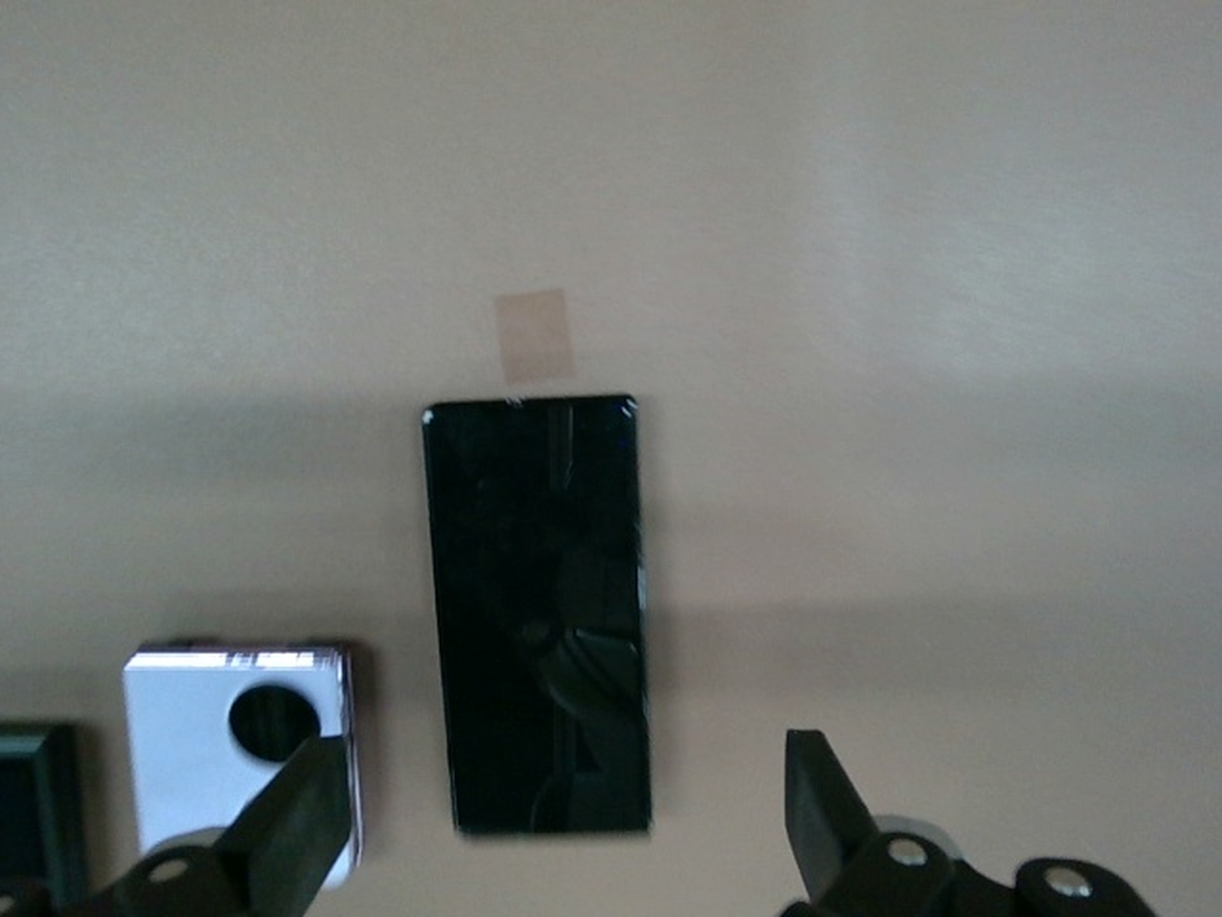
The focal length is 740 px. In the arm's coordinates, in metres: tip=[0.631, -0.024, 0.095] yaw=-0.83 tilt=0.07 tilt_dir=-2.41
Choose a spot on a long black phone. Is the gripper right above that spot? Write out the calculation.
Long black phone: pixel (539, 614)
Spot straight below the gripper: (586, 608)
Offset right in the picture ≈ -0.017 m
Offset up in the picture ≈ -0.002 m
Picture right, in the arm's axes = (cos(yaw), sin(yaw)) = (cos(-0.83), sin(-0.83)) = (0.675, -0.738)
Picture up, in the arm's axes = (-sin(yaw), cos(yaw)) = (0.738, 0.675)
Move = offset right × picture right + offset up × picture up = -0.017 × (0.675, -0.738) + (-0.002) × (0.738, 0.675) = (-0.013, 0.011) m
Goal = tip + move = (0.631, -0.024) + (-0.013, 0.011) = (0.618, -0.013) m
Length of the move = √((-0.013)² + 0.011²) = 0.017 m
Lined up (within 0.02 m)? 0.017 < 0.02, so yes
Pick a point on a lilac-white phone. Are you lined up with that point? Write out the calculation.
Lilac-white phone: pixel (203, 736)
Spot straight below the gripper: (586, 608)
Offset right in the picture ≈ -0.135 m
Offset up in the picture ≈ -0.044 m
Picture right, in the arm's axes = (cos(yaw), sin(yaw)) = (cos(-0.83), sin(-0.83)) = (0.675, -0.738)
Picture up, in the arm's axes = (-sin(yaw), cos(yaw)) = (0.738, 0.675)
Move = offset right × picture right + offset up × picture up = -0.135 × (0.675, -0.738) + (-0.044) × (0.738, 0.675) = (-0.124, 0.070) m
Goal = tip + move = (0.631, -0.024) + (-0.124, 0.070) = (0.507, 0.046) m
Length of the move = √((-0.124)² + 0.070²) = 0.142 m
Lined up (within 0.02 m)? 0.142 ≥ 0.02, so no
